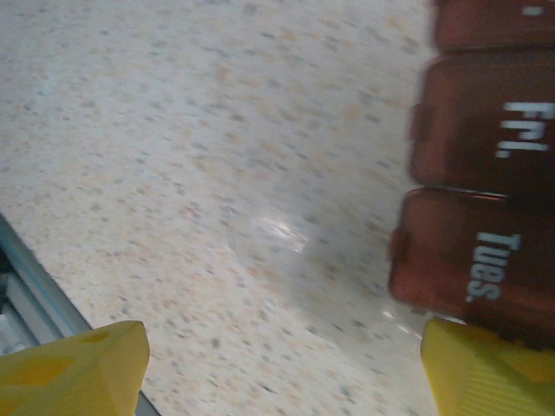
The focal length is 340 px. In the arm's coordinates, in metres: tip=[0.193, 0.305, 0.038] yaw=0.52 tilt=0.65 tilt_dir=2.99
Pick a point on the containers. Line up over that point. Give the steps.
Containers: at (486, 173)
Going straight down, the gripper lands at: (322, 307)
Gap right in the image ≈ 0.047 m
Gap up in the image ≈ 0.044 m
Image right, in the arm's axes = (cos(yaw), sin(yaw)) = (cos(0.52), sin(0.52)) = (0.868, 0.497)
Image up, in the arm's axes = (-sin(yaw), cos(yaw)) = (-0.497, 0.868)
Move = gap right * image right + gap up * image up = 0.047 * (0.868, 0.497) + 0.044 * (-0.497, 0.868) = (0.019, 0.062) m
Goal = tip + move = (0.193, 0.305) + (0.019, 0.062) = (0.212, 0.367) m
Length of the move = sqrt(0.019^2 + 0.062^2) = 0.065 m
Lined up already (within 0.02 m)? 0.065 >= 0.02, so no
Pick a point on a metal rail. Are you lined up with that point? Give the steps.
Metal rail: at (26, 295)
Going straight down, the gripper lands at: (322, 307)
Gap right in the image ≈ -0.224 m
Gap up in the image ≈ -0.033 m, ignoring height (the point only appears above the landing spot because of the viewpoint)
Image right, in the arm's axes = (cos(yaw), sin(yaw)) = (cos(0.52), sin(0.52)) = (0.868, 0.497)
Image up, in the arm's axes = (-sin(yaw), cos(yaw)) = (-0.497, 0.868)
Move = gap right * image right + gap up * image up = -0.224 * (0.868, 0.497) + (-0.033) * (-0.497, 0.868) = (-0.178, -0.140) m
Goal = tip + move = (0.193, 0.305) + (-0.178, -0.140) = (0.015, 0.165) m
Length of the move = sqrt((-0.178)^2 + (-0.140)^2) = 0.226 m
Lined up (within 0.02 m)? 0.226 >= 0.02, so no
